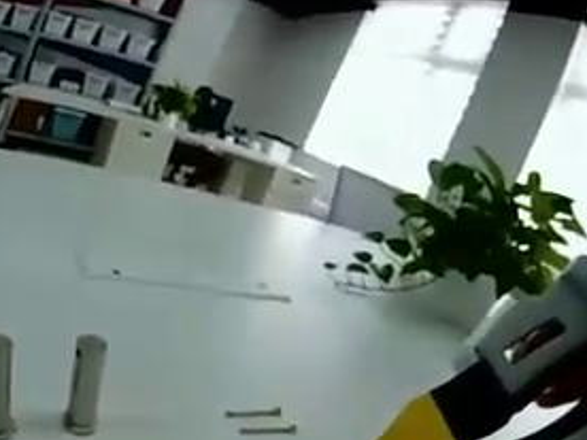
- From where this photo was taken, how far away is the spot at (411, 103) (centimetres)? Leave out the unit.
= 378.9
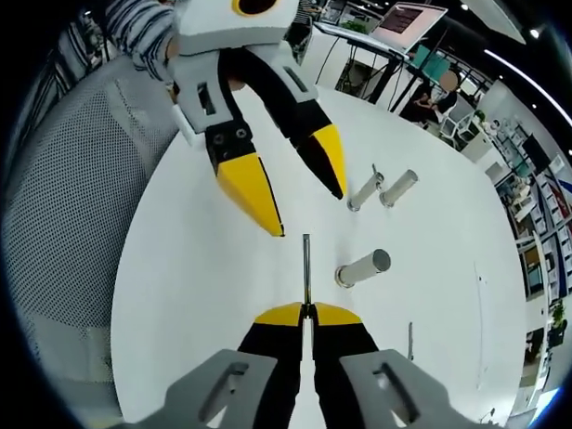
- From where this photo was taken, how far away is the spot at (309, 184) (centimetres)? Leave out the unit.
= 24.6
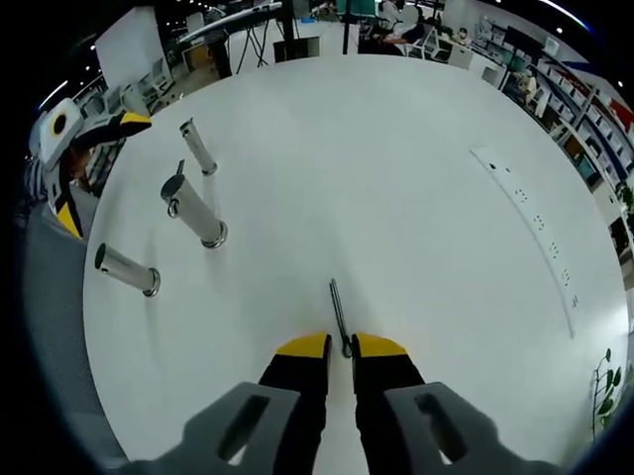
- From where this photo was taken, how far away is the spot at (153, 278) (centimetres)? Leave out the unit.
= 13.9
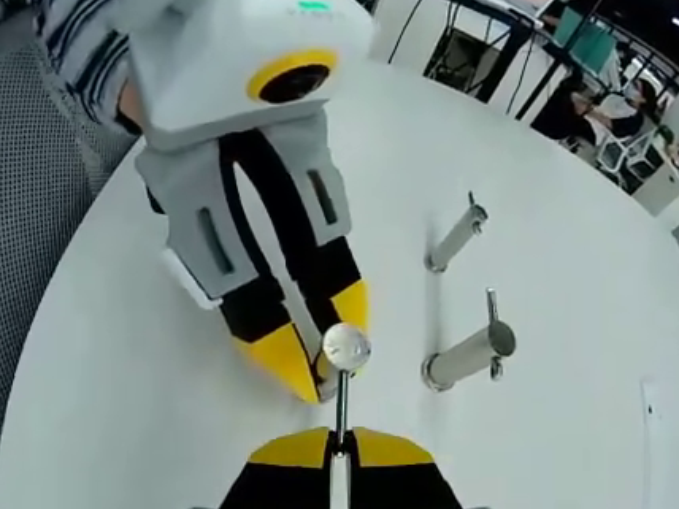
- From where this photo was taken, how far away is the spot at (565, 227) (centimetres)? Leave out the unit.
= 35.1
